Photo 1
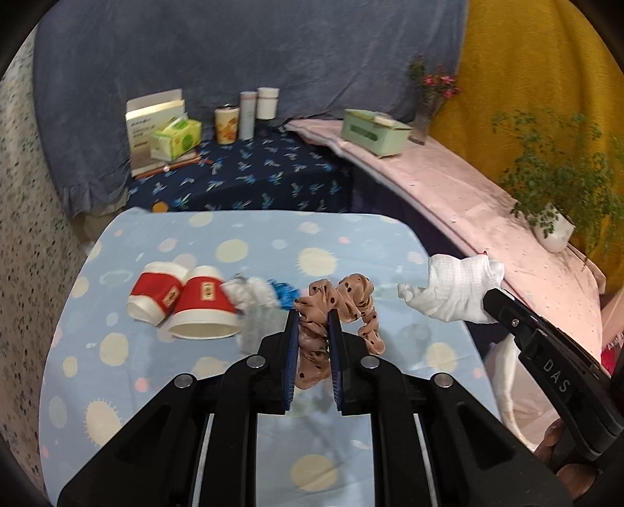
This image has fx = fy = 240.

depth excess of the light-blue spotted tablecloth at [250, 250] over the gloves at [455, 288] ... 22.3 cm.
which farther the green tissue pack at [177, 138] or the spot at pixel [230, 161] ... The spot at pixel [230, 161].
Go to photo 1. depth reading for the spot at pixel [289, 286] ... 31.7 cm.
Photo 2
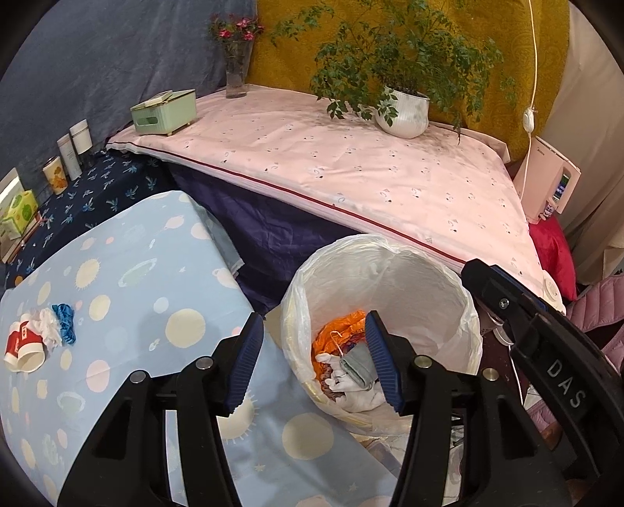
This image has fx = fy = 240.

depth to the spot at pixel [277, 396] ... 20.7 cm.
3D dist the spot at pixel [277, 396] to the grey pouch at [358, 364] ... 22.1 cm.
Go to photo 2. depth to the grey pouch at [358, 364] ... 38.8 cm.
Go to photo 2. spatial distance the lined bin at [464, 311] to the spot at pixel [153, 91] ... 124.9 cm.
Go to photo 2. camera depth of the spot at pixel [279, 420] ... 19.0 cm.
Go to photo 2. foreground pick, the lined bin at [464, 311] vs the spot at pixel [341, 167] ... The lined bin at [464, 311].
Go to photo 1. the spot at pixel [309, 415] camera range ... 21.7 cm.
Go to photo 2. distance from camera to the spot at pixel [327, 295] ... 37.3 cm.
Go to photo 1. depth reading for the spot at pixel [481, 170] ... 90.3 cm.
